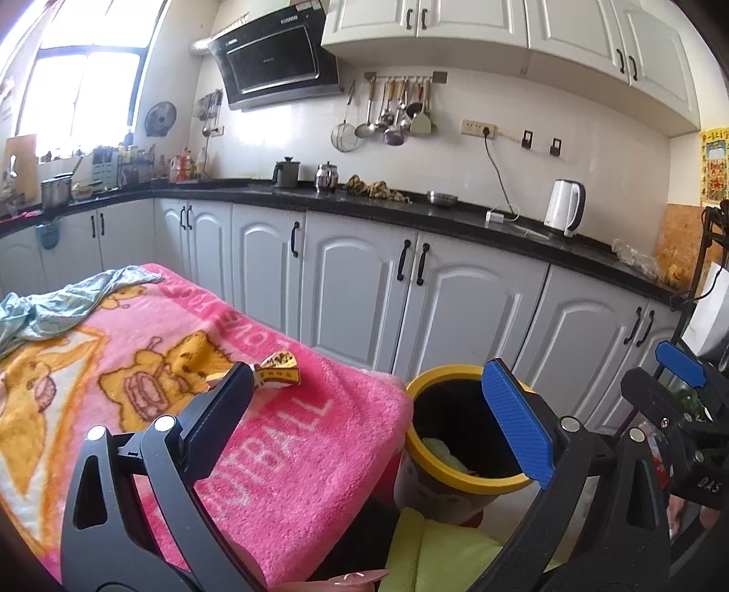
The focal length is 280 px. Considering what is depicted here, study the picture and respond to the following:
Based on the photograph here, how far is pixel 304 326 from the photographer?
1.084m

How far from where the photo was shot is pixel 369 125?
1259 millimetres

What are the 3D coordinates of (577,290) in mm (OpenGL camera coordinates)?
(606, -1, -629)

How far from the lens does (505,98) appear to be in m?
0.961

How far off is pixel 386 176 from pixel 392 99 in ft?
1.368

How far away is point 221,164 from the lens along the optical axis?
1747 millimetres

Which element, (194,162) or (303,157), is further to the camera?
(194,162)

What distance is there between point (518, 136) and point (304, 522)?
1.435m

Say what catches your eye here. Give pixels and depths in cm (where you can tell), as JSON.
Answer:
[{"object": "white kettle", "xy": [565, 207], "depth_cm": 85.7}, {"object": "pale green cloth", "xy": [59, 305]}, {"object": "black counter", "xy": [410, 212], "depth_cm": 77.0}, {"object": "crumpled yellow snack wrapper", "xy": [276, 371], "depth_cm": 32.4}, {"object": "pink blanket", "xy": [292, 456], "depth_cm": 24.0}]

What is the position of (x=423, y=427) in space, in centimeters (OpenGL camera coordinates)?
(11.5, -27.1, -49.9)

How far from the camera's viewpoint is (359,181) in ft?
4.016

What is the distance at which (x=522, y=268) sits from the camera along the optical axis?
2.259 feet

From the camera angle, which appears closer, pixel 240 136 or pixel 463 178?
pixel 463 178

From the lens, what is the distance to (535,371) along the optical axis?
0.751 meters

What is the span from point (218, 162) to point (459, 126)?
1694 millimetres

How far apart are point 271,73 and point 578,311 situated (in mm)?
1872

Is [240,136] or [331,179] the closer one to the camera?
[331,179]

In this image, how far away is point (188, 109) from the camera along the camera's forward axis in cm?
168.8
